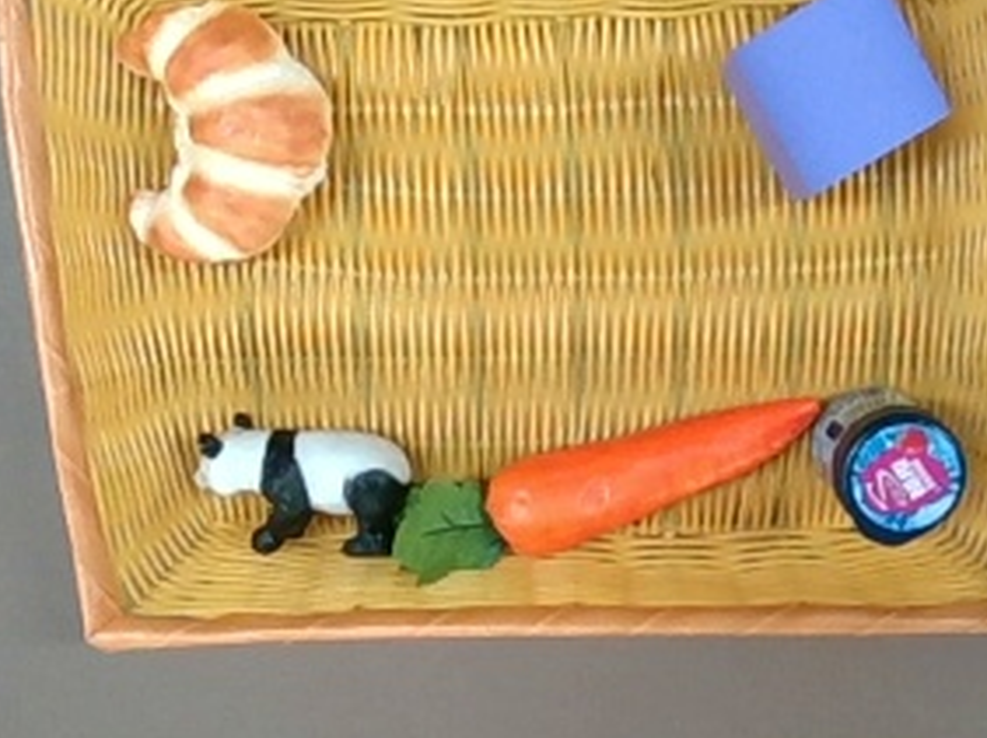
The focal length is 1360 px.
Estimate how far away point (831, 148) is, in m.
0.49
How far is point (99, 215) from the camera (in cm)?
54.3
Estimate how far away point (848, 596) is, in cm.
55.2
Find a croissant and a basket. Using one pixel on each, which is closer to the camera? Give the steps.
Croissant: at (250, 103), depth ≈ 51.1 cm
Basket: at (554, 246), depth ≈ 56.8 cm
Depths: 51.1 < 56.8
Answer: croissant
